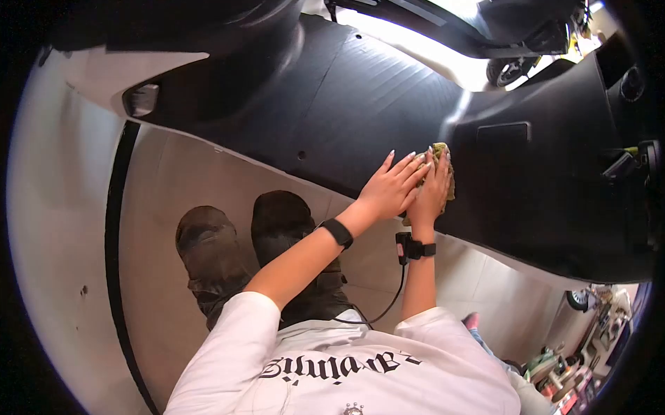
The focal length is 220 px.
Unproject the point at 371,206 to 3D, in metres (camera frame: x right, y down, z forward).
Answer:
(0.068, -0.002, 0.375)

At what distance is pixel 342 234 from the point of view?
357mm

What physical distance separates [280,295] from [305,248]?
8.8cm

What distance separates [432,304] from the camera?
1.246 feet

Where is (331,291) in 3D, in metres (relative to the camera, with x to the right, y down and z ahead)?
(-0.004, 0.196, 0.477)

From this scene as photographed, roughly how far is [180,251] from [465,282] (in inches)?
42.33

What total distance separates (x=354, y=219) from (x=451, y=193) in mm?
218

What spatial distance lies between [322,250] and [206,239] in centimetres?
21.1

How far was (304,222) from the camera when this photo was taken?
1.645 ft

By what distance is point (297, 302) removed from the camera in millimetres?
424

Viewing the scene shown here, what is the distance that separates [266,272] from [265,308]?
2.62 inches

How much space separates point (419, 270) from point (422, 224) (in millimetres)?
89

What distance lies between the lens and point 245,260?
1.382ft

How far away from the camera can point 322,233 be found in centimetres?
35.8

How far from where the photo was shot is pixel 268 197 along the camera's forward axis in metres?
0.52

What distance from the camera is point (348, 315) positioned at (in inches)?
18.18

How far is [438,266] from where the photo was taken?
792mm

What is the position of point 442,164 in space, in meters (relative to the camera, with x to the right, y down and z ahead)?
(0.221, -0.084, 0.387)
